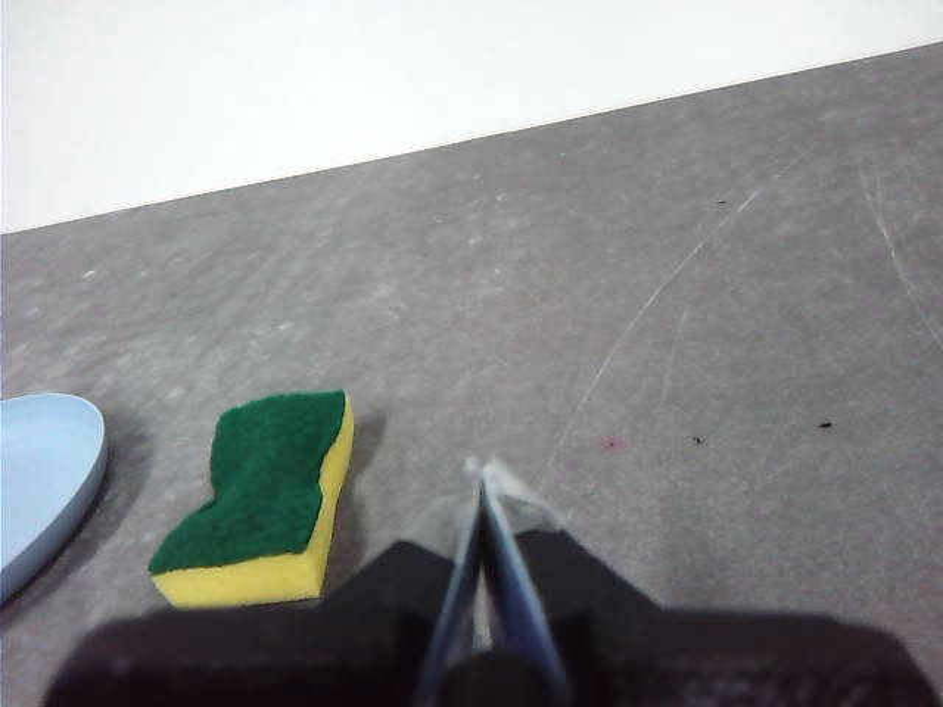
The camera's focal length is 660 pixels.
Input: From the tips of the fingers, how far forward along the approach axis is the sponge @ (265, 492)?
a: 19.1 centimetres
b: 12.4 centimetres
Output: b: 12.4 centimetres
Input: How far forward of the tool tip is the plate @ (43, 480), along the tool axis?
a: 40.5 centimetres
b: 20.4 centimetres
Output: b: 20.4 centimetres
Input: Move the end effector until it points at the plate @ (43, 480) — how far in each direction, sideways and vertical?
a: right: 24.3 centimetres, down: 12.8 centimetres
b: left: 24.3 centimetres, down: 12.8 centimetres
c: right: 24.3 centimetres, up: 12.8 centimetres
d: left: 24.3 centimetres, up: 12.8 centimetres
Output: b: left: 24.3 centimetres, down: 12.8 centimetres
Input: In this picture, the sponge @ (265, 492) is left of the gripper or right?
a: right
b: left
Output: b: left
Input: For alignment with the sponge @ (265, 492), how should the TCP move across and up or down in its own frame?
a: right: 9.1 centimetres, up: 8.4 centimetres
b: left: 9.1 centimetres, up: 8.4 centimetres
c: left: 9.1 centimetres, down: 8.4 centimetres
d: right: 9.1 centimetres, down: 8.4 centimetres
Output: c: left: 9.1 centimetres, down: 8.4 centimetres
